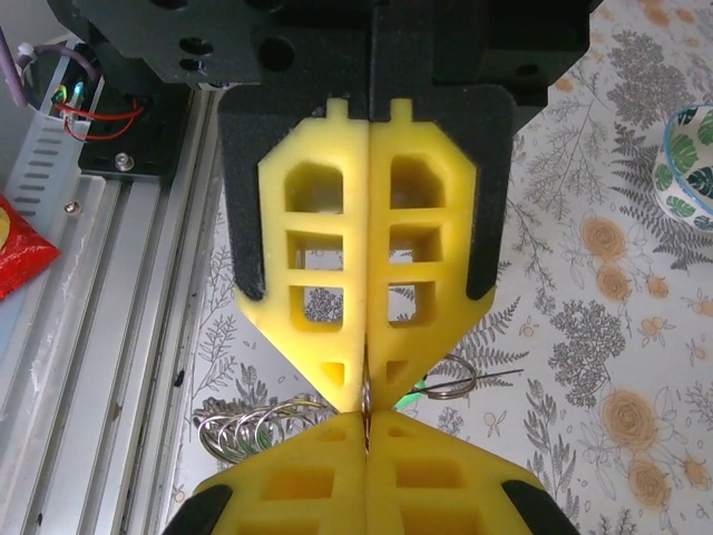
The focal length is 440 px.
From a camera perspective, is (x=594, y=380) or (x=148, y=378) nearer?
(x=148, y=378)

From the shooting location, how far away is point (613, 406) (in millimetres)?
312

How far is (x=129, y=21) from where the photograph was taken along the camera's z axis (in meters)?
0.076

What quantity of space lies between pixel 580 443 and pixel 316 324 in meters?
0.287

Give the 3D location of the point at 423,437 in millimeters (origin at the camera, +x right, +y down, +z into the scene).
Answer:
(11, 30, 76)

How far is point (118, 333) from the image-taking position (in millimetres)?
291

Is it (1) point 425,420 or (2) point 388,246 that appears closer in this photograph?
(2) point 388,246

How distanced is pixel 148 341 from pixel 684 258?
0.434 m

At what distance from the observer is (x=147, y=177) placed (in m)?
0.330

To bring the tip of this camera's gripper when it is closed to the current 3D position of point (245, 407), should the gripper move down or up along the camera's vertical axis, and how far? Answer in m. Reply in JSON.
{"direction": "down", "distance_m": 0.056}

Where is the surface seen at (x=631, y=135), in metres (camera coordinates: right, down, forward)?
(0.266, -0.129, 0.421)

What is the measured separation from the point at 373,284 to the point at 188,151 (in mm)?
322

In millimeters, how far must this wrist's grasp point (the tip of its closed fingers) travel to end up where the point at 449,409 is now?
222

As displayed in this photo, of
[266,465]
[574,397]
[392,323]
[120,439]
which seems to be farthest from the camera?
[574,397]

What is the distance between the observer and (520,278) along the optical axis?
1.130 feet

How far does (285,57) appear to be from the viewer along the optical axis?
0.252 ft

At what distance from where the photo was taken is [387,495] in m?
0.060

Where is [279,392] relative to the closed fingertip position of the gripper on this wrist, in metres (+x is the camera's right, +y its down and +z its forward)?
(-0.055, 0.048, 0.195)

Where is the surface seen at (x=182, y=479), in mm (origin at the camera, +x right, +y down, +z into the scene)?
(-108, 129, 262)

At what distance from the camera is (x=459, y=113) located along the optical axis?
76 mm

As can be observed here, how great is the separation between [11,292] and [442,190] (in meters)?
0.327

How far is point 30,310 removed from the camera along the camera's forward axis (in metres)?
0.289

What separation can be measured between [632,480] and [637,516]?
0.83 inches

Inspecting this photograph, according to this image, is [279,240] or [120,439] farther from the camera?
[120,439]

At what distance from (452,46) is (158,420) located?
282mm

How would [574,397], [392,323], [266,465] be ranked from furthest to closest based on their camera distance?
[574,397]
[392,323]
[266,465]

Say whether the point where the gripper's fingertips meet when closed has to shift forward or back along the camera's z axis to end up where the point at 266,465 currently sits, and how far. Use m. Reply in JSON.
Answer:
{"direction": "back", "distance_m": 0.024}
